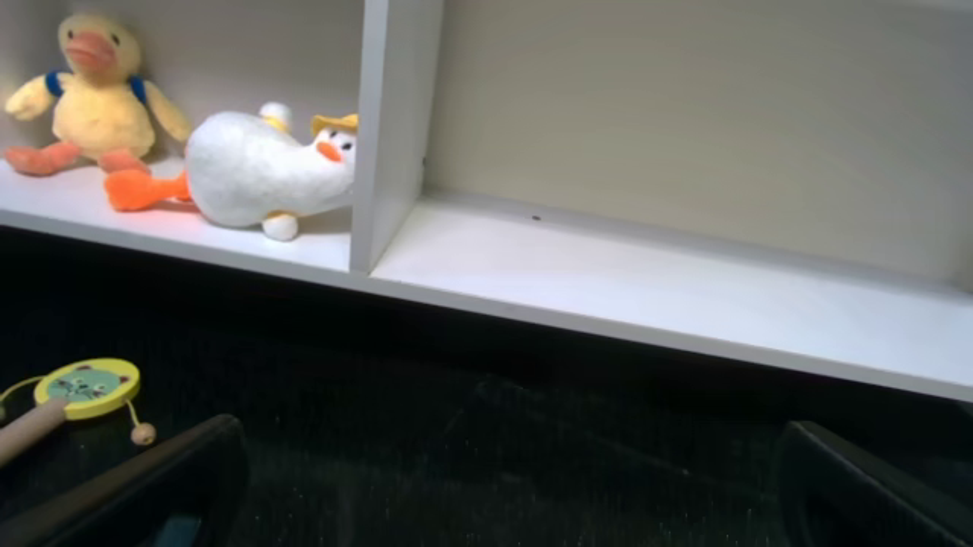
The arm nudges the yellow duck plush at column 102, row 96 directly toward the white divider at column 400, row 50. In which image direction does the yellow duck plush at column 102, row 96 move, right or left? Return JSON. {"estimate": "right"}
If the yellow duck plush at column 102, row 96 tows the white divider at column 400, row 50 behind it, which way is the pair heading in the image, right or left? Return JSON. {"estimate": "left"}
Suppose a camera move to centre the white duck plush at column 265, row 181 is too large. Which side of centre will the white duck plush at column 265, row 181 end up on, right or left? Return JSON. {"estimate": "right"}
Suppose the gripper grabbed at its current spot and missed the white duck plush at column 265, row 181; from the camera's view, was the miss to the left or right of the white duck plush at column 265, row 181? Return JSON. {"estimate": "right"}
